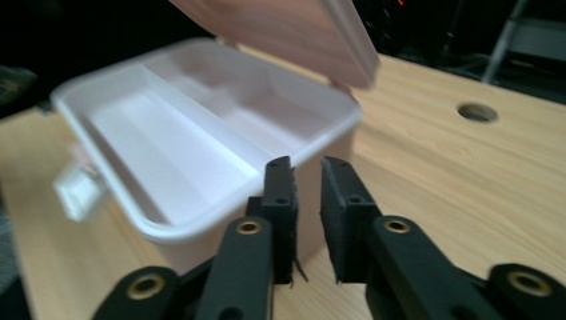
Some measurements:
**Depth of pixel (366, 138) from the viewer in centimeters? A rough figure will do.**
38

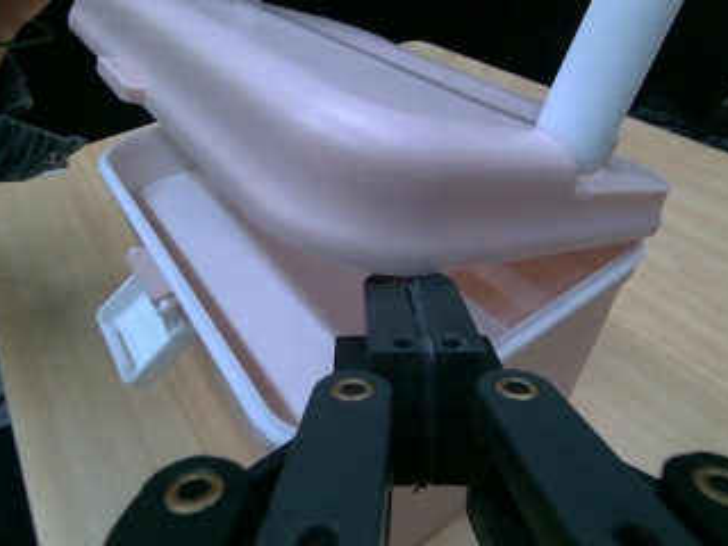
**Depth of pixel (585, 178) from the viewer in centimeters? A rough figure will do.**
14

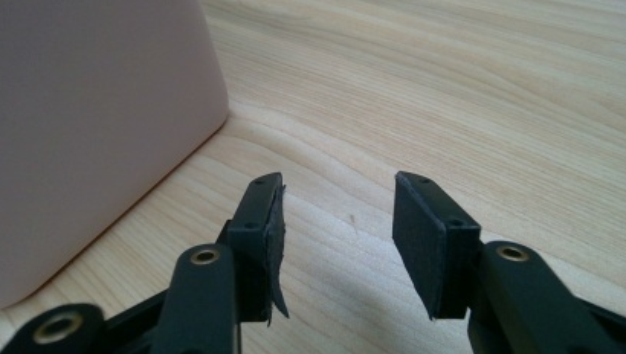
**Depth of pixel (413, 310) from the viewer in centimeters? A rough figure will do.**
13

